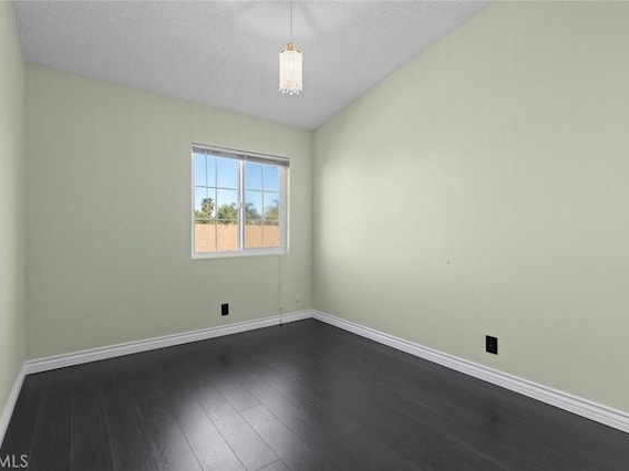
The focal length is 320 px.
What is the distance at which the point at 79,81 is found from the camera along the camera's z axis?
8.54 ft

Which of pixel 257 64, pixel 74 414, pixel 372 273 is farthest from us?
pixel 372 273

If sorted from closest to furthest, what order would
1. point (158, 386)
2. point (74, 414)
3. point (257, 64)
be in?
point (74, 414) < point (158, 386) < point (257, 64)

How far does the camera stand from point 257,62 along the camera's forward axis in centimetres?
279

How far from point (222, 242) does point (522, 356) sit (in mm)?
2874

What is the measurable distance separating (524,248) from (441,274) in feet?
2.21

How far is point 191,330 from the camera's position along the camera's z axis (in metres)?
3.19

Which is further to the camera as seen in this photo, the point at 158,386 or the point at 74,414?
the point at 158,386

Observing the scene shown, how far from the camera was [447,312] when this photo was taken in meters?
2.73

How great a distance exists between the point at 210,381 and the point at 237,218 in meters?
1.80

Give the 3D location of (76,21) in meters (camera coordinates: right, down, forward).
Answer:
(-1.62, -1.46, 2.11)

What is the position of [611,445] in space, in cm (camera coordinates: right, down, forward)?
(158, 112, 174)

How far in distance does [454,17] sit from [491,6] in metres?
0.25

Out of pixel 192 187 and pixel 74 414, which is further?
pixel 192 187

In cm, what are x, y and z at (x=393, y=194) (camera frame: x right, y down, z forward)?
(78, -41, 317)

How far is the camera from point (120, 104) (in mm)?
2791

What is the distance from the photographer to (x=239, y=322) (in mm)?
3525

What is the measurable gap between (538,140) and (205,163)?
9.60 feet

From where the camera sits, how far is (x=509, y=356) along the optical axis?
2.34 metres

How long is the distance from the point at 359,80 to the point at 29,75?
2.81 meters

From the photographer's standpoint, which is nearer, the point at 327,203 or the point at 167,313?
the point at 167,313

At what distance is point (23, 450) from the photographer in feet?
5.17

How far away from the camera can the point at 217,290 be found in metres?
3.38
